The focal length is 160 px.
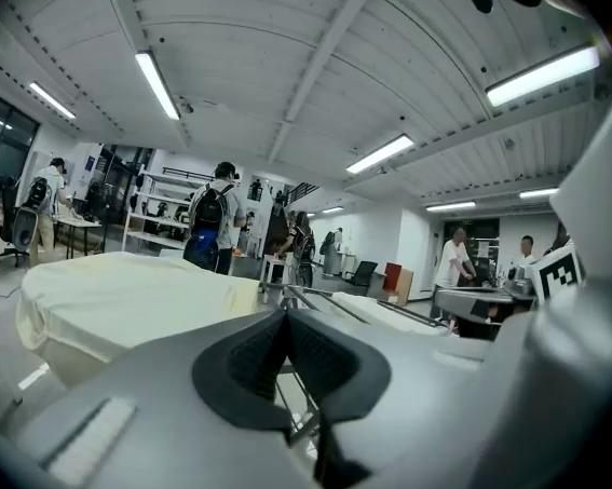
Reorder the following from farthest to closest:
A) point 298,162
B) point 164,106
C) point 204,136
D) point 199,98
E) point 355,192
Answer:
point 355,192
point 298,162
point 204,136
point 199,98
point 164,106

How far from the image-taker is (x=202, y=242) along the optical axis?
1.18 metres

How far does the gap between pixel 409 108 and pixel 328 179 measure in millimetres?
2682

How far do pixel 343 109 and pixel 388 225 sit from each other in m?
3.29

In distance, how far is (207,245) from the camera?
1.20 meters

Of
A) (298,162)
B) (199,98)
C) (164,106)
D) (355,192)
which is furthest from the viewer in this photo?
(355,192)

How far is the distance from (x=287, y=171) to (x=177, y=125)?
2.53 m

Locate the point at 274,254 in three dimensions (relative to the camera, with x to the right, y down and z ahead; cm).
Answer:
(-58.7, 18.8, 302.6)

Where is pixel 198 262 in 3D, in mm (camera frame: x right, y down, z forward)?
(-884, 168, 1173)

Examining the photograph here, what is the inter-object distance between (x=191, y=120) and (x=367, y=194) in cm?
468.9

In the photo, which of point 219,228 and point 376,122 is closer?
point 219,228

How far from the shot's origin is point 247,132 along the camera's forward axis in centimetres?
243.3

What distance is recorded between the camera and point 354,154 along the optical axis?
9.212 ft

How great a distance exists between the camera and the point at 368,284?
12.368 ft

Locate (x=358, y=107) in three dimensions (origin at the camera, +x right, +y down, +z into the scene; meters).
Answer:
(0.725, -1.708, 1.637)

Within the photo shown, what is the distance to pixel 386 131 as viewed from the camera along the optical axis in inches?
77.50

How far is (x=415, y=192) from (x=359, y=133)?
2.74m

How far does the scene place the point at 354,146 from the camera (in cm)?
252.8

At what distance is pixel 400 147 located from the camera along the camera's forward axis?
172.2 centimetres

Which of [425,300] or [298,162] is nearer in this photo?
[298,162]

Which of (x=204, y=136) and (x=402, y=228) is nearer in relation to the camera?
(x=204, y=136)

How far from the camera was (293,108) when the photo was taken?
5.248ft

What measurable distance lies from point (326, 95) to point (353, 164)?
1.15 m
